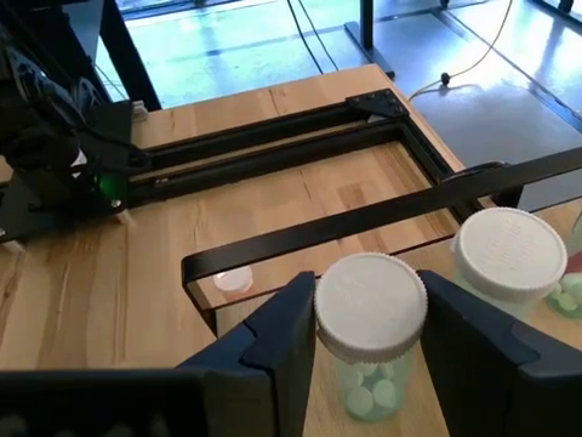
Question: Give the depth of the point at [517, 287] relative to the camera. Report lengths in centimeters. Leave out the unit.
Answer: 8.6

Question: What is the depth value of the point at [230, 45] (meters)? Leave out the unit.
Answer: 2.729

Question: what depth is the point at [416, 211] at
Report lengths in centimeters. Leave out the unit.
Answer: 14.3

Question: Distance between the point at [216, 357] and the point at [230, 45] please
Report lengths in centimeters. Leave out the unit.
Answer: 294.9

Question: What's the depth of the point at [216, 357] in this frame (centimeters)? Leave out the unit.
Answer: 6.3

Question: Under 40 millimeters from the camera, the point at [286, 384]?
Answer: no

